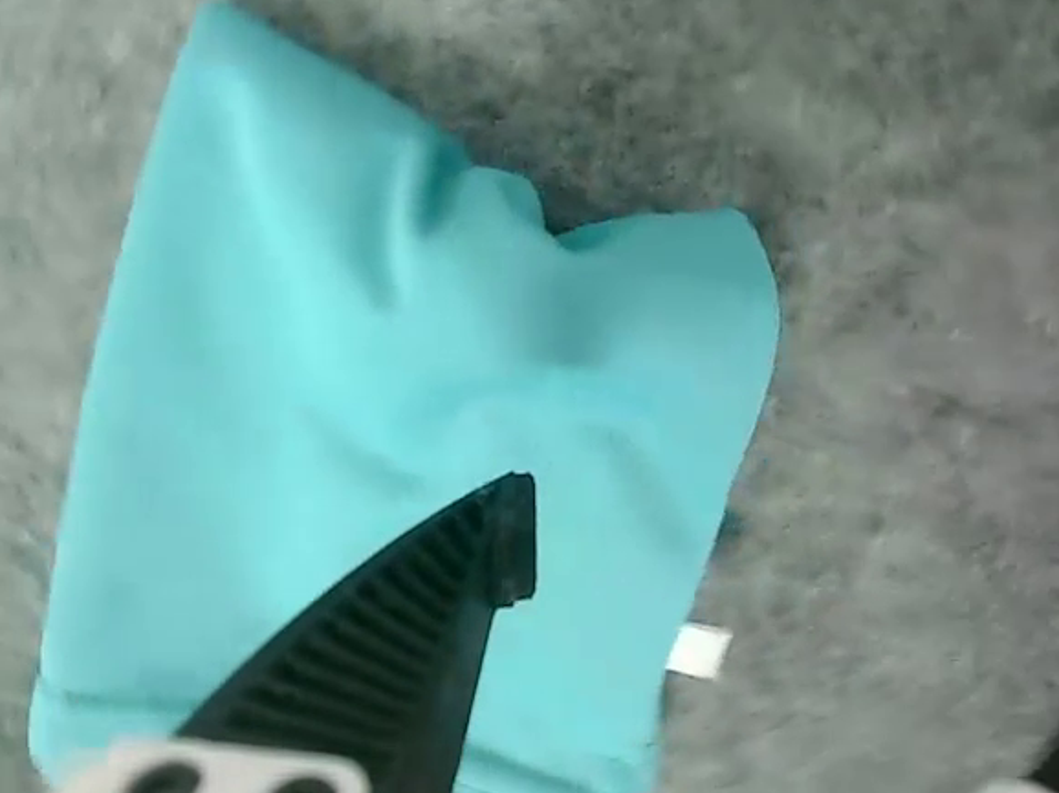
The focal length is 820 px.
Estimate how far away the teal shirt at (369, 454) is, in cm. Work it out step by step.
Actual size ≈ 14.2 cm
Opposite edges: (89, 380), (714, 546)
Apparent size = √((714 − 89)² + (546 − 380)²) = 647 px
Distance from the camera = focal length × actual size / apparent size = 820 × 14.2 / 647 = 18.0 cm
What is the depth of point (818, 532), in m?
0.20
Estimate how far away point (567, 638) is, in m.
0.20
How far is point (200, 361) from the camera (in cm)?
18.0
